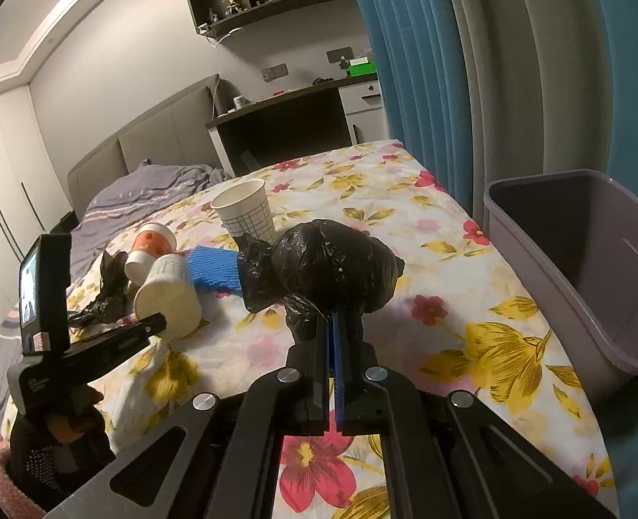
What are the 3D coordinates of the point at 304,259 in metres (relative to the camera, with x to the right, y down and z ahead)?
(-0.007, 0.000, 0.129)

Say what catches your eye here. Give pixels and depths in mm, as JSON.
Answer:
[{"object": "curtain", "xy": [419, 75], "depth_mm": 633}, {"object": "lilac bin", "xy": [553, 302], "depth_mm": 141}]

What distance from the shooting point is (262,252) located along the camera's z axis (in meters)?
0.150

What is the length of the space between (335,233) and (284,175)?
0.460m

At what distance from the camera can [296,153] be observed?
1589mm

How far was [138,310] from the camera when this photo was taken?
21.6 centimetres

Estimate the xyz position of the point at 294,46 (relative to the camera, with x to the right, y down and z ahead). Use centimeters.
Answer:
(-18.1, -144.8, 145.3)

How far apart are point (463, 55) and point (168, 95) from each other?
2061 millimetres

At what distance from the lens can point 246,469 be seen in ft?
0.149

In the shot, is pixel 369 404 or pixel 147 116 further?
pixel 147 116

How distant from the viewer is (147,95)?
1.546 metres

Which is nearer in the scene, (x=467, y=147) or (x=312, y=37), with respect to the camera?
(x=467, y=147)

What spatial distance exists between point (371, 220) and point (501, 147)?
288 millimetres

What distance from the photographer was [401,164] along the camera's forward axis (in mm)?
440

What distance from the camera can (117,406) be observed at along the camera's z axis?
0.189 metres

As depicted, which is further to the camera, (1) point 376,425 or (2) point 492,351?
(2) point 492,351

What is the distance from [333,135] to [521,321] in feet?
4.758

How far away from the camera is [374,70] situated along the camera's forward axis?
1307 millimetres
